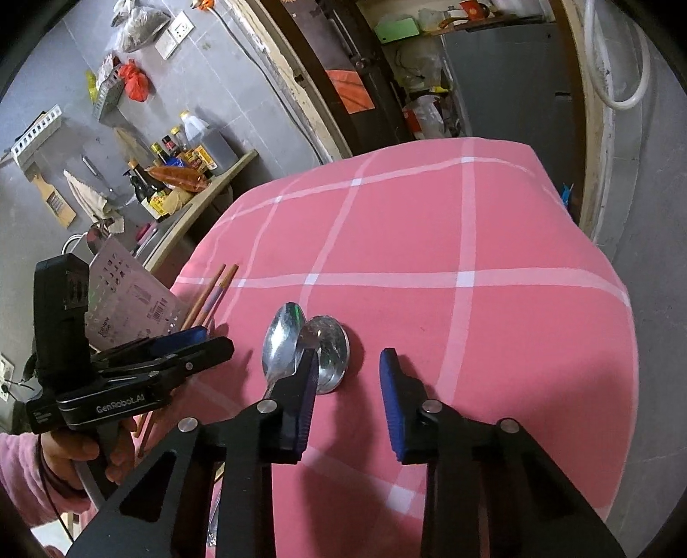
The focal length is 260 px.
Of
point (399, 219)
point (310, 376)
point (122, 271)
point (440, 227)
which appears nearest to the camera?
point (310, 376)

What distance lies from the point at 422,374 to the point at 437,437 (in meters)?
0.045

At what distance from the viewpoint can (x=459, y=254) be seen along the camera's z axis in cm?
13.4

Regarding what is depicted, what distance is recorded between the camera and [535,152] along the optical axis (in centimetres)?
68.7

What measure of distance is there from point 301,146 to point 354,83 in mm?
806

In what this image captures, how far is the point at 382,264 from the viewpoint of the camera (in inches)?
6.29

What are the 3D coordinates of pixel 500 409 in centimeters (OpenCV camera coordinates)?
(6.0, 4.6, 8.2)

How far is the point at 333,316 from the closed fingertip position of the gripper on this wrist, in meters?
0.036

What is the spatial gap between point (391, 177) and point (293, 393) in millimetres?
186

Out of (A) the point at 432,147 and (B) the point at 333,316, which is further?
(A) the point at 432,147

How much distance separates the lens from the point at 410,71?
1.276 m

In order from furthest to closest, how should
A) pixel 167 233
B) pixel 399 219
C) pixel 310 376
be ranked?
1. pixel 167 233
2. pixel 399 219
3. pixel 310 376

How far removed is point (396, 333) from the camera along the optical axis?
5.13 inches

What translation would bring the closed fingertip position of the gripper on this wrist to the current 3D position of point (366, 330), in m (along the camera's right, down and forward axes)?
(0.010, -0.015, 0.011)

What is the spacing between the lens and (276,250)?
234mm

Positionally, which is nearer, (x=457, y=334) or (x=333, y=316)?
(x=457, y=334)

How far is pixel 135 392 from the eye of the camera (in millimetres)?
100

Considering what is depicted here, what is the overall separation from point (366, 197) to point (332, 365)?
139mm

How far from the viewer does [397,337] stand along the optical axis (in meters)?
0.129

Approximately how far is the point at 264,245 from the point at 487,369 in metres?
0.223

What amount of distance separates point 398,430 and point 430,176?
175mm

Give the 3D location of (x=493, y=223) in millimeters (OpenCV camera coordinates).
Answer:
(85, -38, 130)

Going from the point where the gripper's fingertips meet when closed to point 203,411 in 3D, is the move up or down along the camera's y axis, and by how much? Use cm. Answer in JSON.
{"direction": "down", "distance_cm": 6.0}

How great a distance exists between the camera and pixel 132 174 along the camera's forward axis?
673mm

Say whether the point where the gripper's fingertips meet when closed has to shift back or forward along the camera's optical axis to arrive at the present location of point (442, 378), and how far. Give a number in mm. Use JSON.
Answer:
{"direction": "back", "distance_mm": 25}

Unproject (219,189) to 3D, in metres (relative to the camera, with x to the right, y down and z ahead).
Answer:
(-0.336, -0.268, 0.615)

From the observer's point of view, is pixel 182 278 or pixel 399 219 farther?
pixel 182 278
